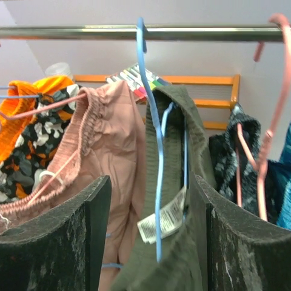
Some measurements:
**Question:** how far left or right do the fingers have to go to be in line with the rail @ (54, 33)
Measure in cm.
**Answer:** Roughly 7.3 centimeters left for the rail @ (54, 33).

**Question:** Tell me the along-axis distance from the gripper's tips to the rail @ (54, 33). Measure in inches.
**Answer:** Roughly 4.2 inches ahead of the tips.

